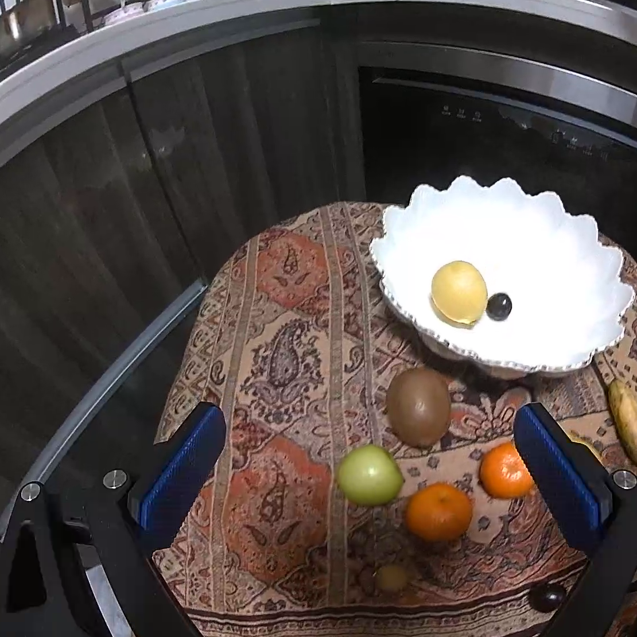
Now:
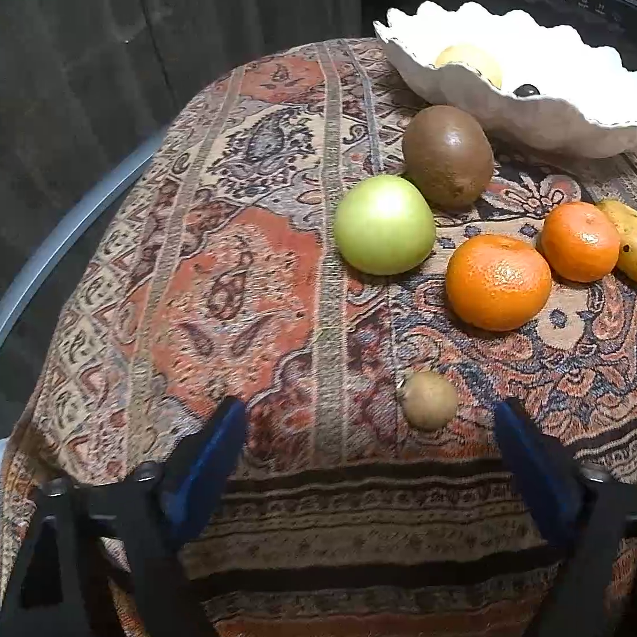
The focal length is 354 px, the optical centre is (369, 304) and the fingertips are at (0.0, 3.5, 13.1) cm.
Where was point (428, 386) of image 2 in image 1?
[390, 575]
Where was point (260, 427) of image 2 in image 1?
[298, 584]
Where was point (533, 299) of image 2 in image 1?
[458, 527]
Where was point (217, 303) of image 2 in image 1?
[266, 513]
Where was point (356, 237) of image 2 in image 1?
[352, 486]
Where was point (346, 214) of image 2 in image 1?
[345, 470]
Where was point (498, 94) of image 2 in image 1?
[463, 354]
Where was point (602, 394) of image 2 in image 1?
[506, 570]
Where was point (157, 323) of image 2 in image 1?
[226, 520]
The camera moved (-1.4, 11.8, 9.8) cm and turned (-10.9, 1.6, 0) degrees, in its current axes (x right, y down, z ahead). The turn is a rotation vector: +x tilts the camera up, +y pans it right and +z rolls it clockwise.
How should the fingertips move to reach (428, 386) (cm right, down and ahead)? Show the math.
In image 1: (390, 575)
Lens distortion: too large to triangulate
Depth by eye: about 12.9 cm
Right of the camera = (x - centre x) * depth / focal length = (428 - 369) * 12.9 / 354 = 2.1 cm
Down from the camera = (y - centre y) * depth / focal length = (386 - 304) * 12.9 / 354 = 3.0 cm
From the fingertips = (right, down, depth) - fingertips = (2.1, 3.0, 12.9) - (0.0, 3.5, 13.1) = (2.1, -0.5, -0.2) cm
Between the fingers? maybe
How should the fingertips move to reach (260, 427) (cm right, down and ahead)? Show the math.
In image 1: (298, 584)
Lens distortion: too large to triangulate
Depth by eye: about 13.9 cm
Right of the camera: about -4.6 cm
Down from the camera: about 5.2 cm
From the fingertips = (right, down, depth) - fingertips = (-4.6, 5.2, 13.9) - (0.0, 3.5, 13.1) = (-4.6, 1.7, 0.8) cm
Between the fingers? no
